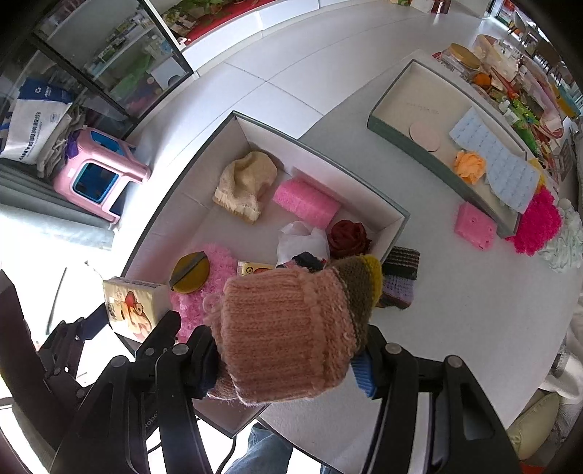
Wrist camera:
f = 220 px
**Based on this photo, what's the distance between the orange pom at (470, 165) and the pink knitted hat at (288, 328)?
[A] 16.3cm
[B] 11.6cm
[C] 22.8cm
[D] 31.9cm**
D

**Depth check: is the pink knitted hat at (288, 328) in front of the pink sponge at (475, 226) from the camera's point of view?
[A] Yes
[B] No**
A

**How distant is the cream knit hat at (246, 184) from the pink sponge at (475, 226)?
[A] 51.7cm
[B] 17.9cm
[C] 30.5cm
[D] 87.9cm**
C

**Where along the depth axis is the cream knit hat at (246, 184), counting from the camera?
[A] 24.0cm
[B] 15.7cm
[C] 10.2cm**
A

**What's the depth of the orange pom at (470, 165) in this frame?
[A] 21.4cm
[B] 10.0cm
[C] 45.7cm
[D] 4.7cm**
A

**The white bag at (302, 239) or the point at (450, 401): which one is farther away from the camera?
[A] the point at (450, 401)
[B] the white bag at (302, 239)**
B

